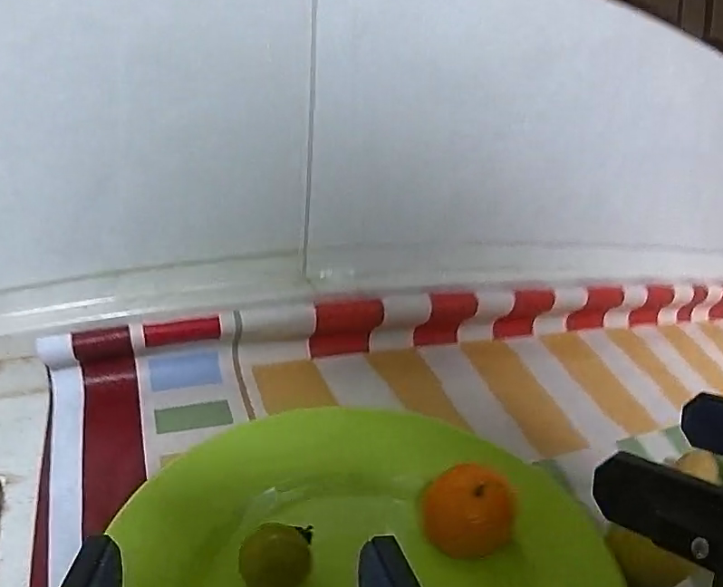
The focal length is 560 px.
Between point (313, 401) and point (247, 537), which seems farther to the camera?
point (313, 401)

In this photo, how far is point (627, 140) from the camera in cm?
37.8

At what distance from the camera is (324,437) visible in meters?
0.259

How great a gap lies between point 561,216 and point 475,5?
166 millimetres

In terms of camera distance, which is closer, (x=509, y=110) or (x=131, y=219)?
(x=131, y=219)

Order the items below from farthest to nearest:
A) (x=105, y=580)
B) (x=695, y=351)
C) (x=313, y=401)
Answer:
(x=695, y=351) → (x=313, y=401) → (x=105, y=580)

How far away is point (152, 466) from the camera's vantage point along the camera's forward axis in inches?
9.76

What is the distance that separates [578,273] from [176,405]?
1.011 ft

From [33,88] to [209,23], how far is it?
90mm

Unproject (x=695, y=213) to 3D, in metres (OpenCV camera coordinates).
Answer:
(0.313, -0.089, 0.449)

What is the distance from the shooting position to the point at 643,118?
374mm

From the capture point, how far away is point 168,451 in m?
0.258

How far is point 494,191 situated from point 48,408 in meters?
0.306

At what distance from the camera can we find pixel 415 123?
0.315 m

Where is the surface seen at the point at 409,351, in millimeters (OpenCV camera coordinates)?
(32, 37, 362)

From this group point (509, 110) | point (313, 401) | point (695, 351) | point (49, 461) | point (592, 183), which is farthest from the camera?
point (695, 351)

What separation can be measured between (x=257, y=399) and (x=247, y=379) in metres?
0.019

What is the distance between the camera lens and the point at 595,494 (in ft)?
0.440

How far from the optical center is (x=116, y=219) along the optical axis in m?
0.275

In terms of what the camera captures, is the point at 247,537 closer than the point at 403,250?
Yes

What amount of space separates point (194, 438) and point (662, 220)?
416mm

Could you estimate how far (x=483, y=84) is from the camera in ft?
1.041

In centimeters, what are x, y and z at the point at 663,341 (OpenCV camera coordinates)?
(26.6, 2.7, 43.5)
